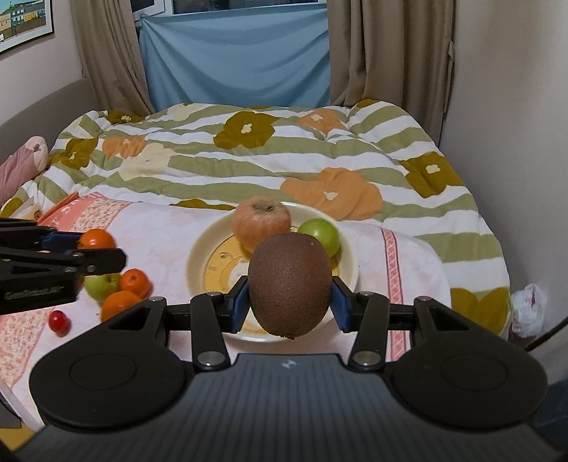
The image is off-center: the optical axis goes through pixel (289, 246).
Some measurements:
Prompt: What are the coordinates, in cm, of the kiwi in a camera-centered frame with axes x right, y down, z forward?
Response: [0.1, 2.9, 11.8]

